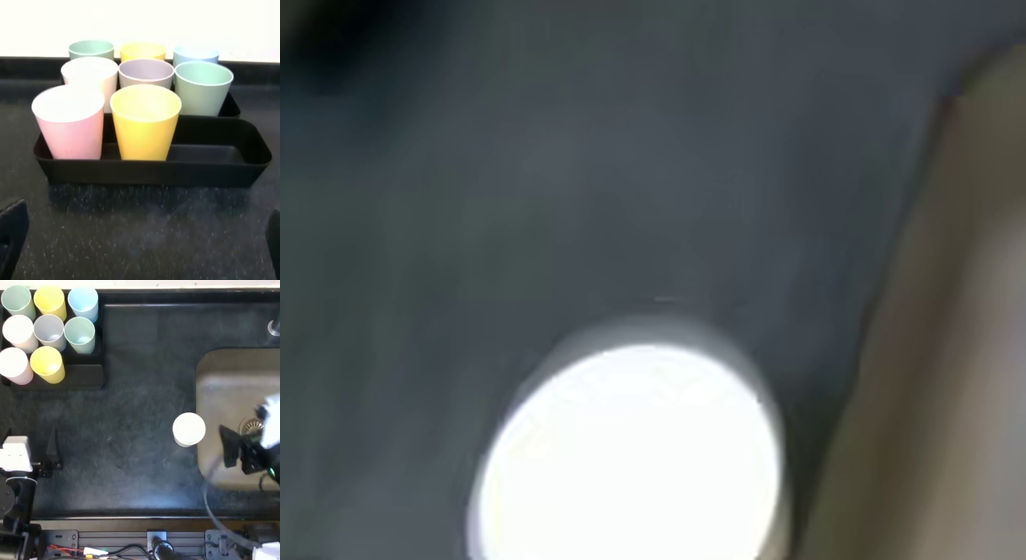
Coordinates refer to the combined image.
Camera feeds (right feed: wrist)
The distance from the camera to the lone white cup seen at (630, 494) comes out to 0.272 meters.
The spot at (294, 4) is at a depth of 0.450 meters.
The estimated depth of the spot at (460, 462) from the camera is 0.375 meters.
From where the picture was taken, the spot at (553, 50) is about 0.430 meters away.
The spot at (374, 42) is at a depth of 0.454 meters.
The real-world distance between the spot at (553, 50) and the lone white cup seen at (630, 494) is approximately 0.218 meters.
